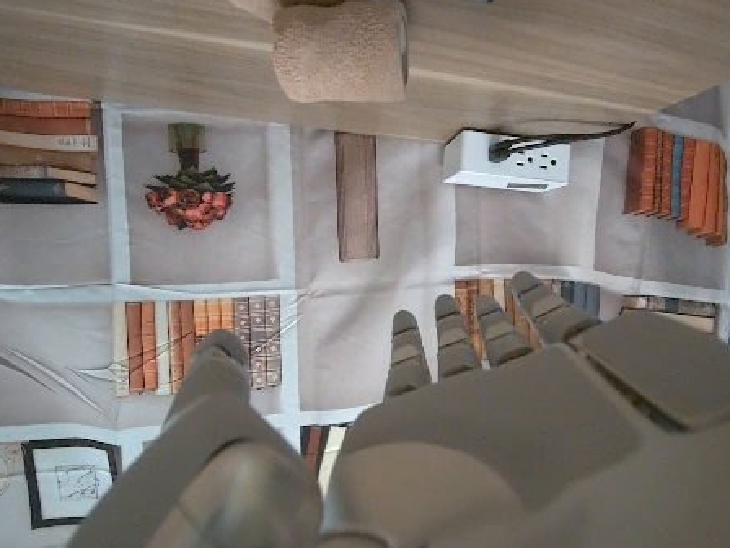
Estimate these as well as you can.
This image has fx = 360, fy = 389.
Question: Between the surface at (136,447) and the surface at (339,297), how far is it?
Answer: Straight line: 29.0cm.

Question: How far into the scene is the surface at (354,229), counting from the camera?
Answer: Approximately 46.8cm.

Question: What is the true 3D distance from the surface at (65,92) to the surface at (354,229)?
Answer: Roughly 33.1cm in a straight line.

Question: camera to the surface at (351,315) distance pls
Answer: 47.0cm.

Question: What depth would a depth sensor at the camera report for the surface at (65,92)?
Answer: Around 42.3cm.

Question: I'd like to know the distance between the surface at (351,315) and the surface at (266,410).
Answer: It comes to 15.1cm.

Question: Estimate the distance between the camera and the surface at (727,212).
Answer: Close to 46.3cm.

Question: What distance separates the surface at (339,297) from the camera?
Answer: Approximately 46.9cm.

